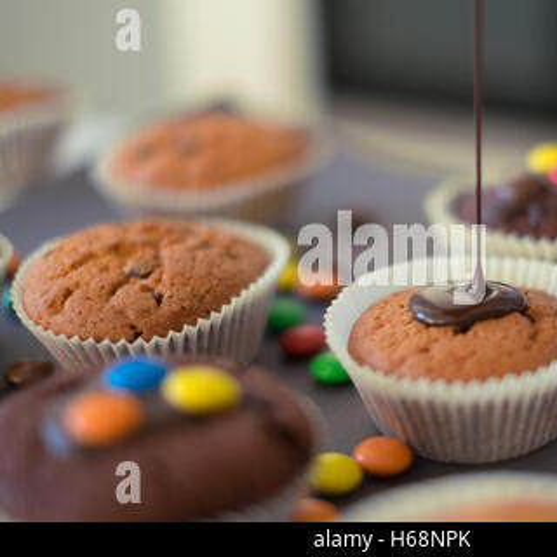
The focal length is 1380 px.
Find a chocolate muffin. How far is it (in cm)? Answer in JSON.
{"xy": [138, 279], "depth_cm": 35.5}
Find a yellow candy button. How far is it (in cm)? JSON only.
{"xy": [201, 390], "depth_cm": 26.8}
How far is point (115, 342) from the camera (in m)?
0.339
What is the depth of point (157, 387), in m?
0.273
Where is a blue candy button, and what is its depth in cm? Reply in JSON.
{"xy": [136, 375], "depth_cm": 27.3}
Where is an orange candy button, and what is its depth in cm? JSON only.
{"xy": [101, 418], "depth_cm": 26.1}
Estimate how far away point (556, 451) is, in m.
0.323
